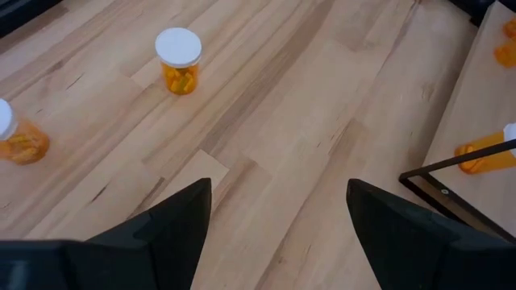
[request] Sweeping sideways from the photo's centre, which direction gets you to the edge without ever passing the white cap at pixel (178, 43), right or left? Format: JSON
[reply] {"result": "right"}
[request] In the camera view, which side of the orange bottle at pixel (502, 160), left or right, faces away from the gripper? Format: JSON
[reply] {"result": "right"}
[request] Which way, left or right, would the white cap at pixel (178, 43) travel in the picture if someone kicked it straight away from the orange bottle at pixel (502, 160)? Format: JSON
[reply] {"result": "left"}
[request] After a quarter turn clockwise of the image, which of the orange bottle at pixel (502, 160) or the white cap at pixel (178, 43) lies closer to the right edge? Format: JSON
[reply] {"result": "the white cap"}
